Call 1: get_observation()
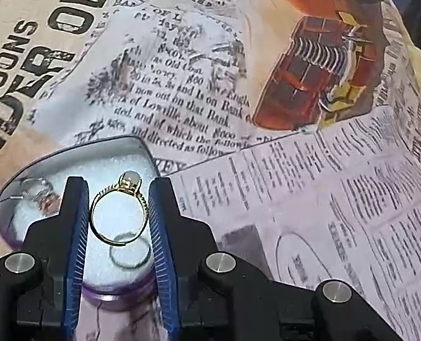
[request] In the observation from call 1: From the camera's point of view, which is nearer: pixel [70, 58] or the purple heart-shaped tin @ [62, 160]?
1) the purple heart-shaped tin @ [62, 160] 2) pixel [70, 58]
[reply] 1
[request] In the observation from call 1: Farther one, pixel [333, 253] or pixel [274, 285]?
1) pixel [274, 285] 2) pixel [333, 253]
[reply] 2
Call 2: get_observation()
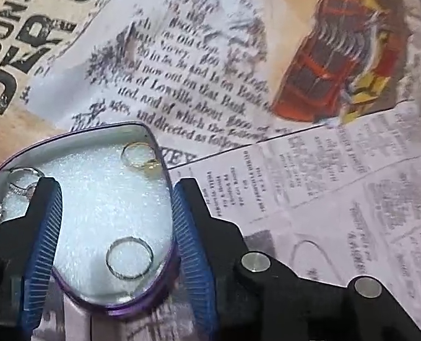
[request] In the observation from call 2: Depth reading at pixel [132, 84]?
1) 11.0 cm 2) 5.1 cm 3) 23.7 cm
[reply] 3
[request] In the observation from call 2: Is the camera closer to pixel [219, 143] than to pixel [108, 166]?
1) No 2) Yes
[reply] 1
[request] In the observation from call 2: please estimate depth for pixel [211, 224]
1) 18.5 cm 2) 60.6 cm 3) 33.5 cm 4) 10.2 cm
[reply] 4
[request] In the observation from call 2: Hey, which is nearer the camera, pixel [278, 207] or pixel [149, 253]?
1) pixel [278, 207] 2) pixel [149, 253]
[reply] 2
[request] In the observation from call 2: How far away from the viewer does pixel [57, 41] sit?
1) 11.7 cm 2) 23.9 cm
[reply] 2
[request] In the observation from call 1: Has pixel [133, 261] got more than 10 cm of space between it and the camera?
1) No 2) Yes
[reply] 2
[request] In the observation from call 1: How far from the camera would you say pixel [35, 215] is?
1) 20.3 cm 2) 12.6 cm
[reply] 1
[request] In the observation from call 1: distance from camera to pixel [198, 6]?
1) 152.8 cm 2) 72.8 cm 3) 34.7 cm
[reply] 3
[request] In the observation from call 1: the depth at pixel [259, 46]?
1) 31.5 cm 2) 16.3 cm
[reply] 1
